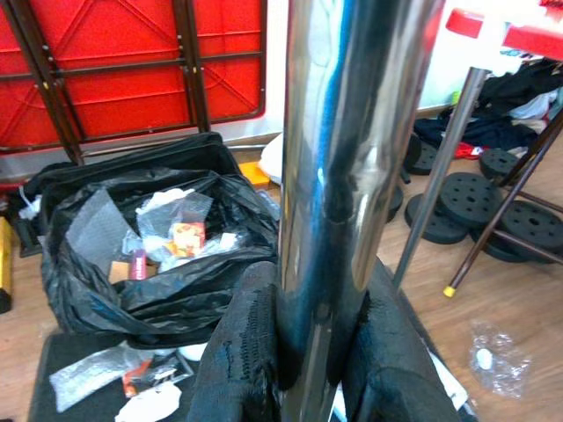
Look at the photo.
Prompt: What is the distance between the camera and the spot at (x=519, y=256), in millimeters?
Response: 1025 mm

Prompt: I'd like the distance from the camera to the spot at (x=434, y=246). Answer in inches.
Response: 42.7 in

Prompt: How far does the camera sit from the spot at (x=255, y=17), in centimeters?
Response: 98.1 cm

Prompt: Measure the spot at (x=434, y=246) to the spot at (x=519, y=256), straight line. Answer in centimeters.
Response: 23.4 cm

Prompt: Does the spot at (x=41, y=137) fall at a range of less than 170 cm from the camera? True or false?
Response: True

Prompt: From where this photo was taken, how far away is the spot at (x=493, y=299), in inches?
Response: 38.0 in

